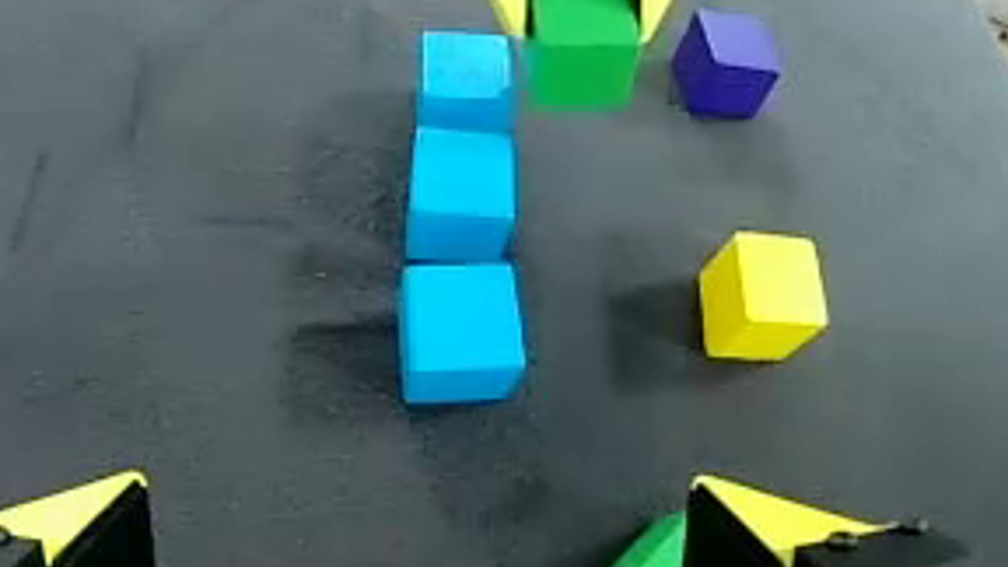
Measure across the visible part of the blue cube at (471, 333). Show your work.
Real size ≈ 3.2 cm
Edge pixels: (399, 337), (518, 331)
Apparent size = sqrt((518 - 399)^2 + (337 - 331)^2) = 119 px
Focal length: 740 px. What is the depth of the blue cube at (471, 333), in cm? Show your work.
Depth = focal length * real size / apparent size = 740 * 3.2 / 119 = 19.9 cm
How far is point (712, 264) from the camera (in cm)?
22.9
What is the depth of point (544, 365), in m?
0.220
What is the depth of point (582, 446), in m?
0.207
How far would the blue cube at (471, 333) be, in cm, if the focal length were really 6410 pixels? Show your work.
Depth = focal length * real size / apparent size = 6410 * 3.2 / 119 = 172.4 cm
